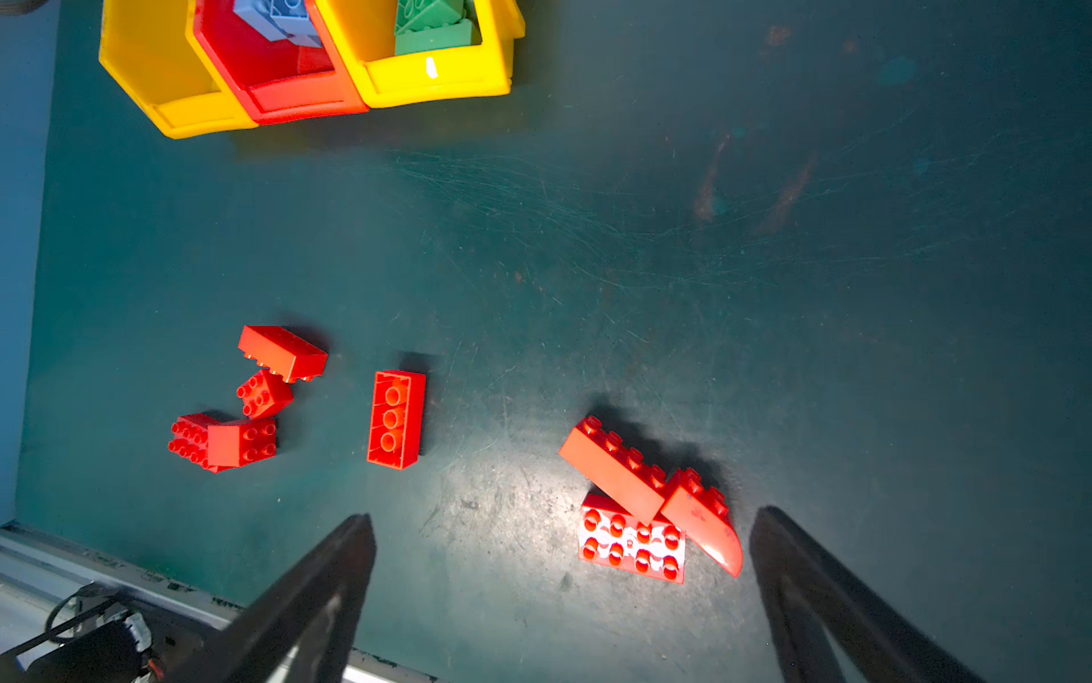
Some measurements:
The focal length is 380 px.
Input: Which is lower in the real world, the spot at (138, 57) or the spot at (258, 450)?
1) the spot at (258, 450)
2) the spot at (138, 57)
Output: 1)
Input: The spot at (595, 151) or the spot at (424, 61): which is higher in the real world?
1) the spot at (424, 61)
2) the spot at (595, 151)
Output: 1)
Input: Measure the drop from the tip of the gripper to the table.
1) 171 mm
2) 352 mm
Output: 1)
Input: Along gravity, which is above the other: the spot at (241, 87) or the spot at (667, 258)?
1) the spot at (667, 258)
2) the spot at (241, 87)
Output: 2)
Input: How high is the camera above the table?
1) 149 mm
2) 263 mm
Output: 2)
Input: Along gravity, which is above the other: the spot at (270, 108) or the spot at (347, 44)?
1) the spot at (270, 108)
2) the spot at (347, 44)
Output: 2)
